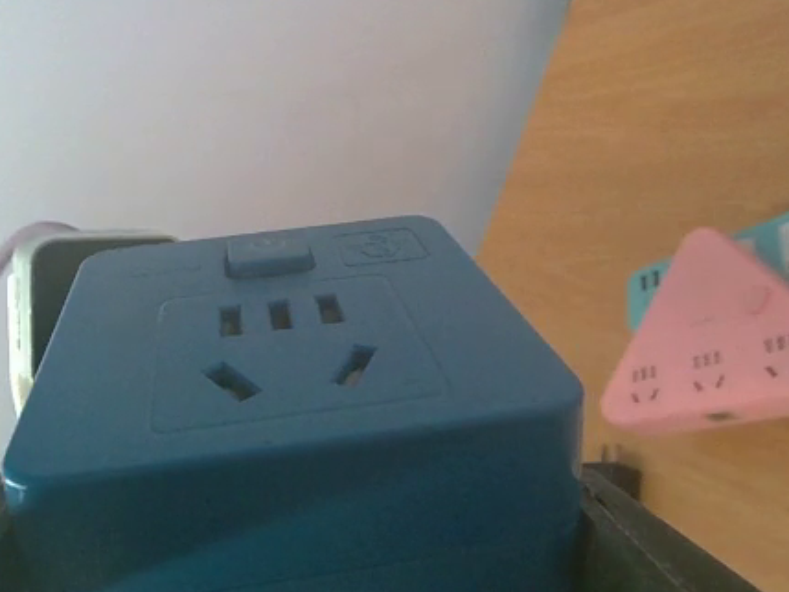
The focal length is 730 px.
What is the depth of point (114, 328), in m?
0.09
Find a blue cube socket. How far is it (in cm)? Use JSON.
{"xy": [291, 458], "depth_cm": 6.5}
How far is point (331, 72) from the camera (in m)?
0.74
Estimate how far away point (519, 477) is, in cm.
6.9
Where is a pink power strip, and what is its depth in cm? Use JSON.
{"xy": [729, 348], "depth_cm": 39.6}
